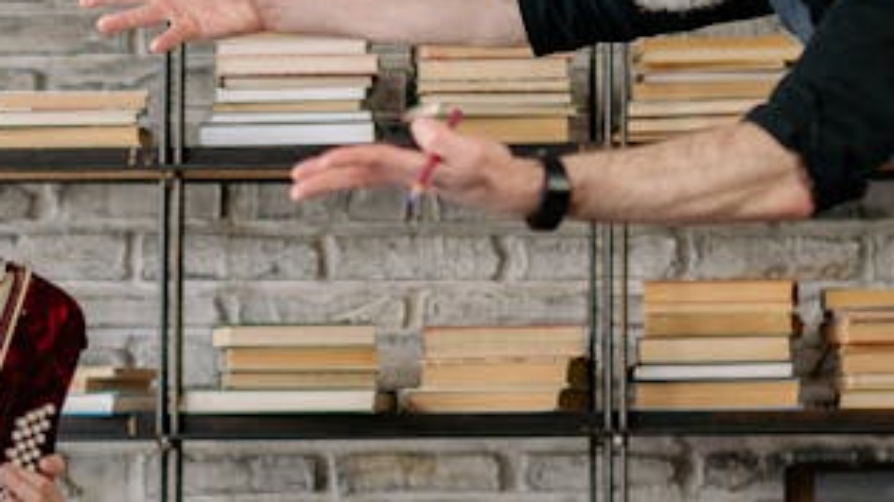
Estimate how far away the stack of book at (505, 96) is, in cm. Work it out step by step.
Endpoints: (413, 93), (574, 101)
Real size ≈ 25.2 cm
Size in pixels = √((574 − 413)² + (101 − 93)²) = 161 px
Focal length ≈ 2720 px
Depth = focal length × real size ÷ size in pixels = 2720 × 25.2 ÷ 161 = 425.7 cm
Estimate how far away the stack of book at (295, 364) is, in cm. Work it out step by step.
Endpoints: (190, 391), (380, 389)
Real size ≈ 29.1 cm
Size in pixels = √((380 − 190)² + (391 − 389)²) = 190 px
Depth = focal length × real size ÷ size in pixels = 2720 × 29.1 ÷ 190 = 416.6 cm
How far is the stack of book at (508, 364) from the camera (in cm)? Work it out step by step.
Endpoints: (418, 370), (586, 370)
Real size ≈ 25.9 cm
Size in pixels = 586 − 418 = 168 px
Depth = focal length × real size ÷ size in pixels = 2720 × 25.9 ÷ 168 = 419.3 cm
